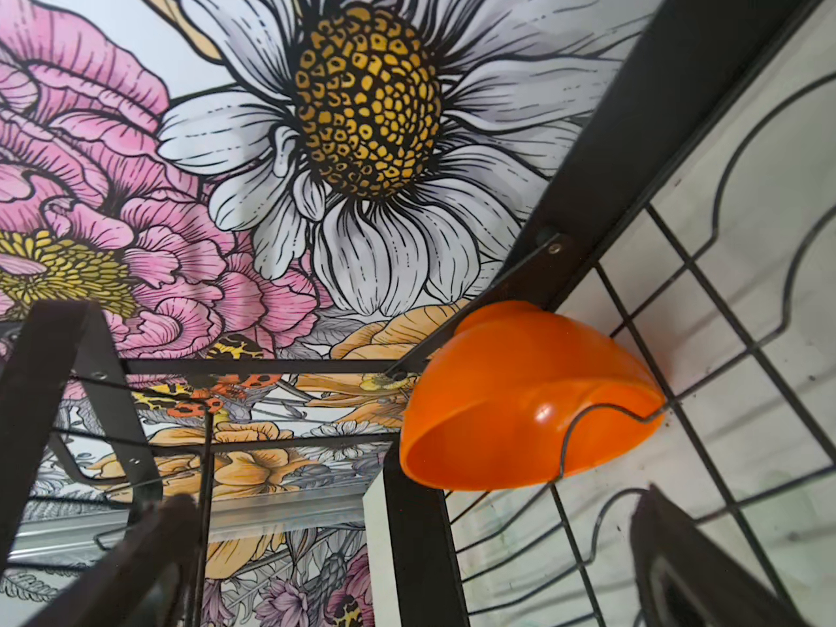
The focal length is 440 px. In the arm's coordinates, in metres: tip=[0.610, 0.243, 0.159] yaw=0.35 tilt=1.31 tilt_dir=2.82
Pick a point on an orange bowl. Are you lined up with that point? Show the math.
Orange bowl: pixel (522, 367)
Spot straight below the gripper: (798, 464)
Gap right in the picture ≈ -0.038 m
Gap up in the picture ≈ 0.028 m
Picture right, in the arm's axes = (cos(yaw), sin(yaw)) = (cos(0.35), sin(0.35)) = (0.939, 0.343)
Picture up, in the arm's axes = (-sin(yaw), cos(yaw)) = (-0.343, 0.939)
Move = gap right * picture right + gap up * picture up = -0.038 * (0.939, 0.343) + 0.028 * (-0.343, 0.939) = (-0.045, 0.013) m
New position = tip + move = (0.610, 0.243) + (-0.045, 0.013) = (0.565, 0.256) m
Distance to move = sqrt((-0.045)^2 + 0.013^2) = 0.047 m
Lined up (within 0.02 m)? 0.047 >= 0.02, so no
